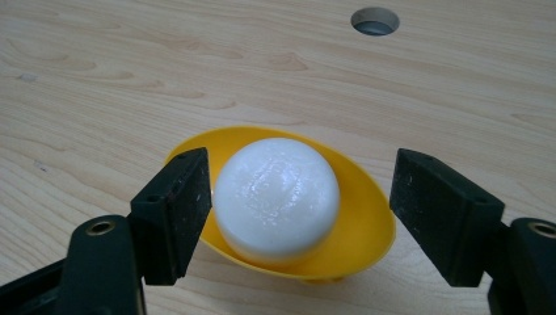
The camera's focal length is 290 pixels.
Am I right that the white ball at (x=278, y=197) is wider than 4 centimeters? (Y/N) Y
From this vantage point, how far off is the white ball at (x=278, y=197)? 13.8 centimeters
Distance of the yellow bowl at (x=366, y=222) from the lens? 14.6 centimeters
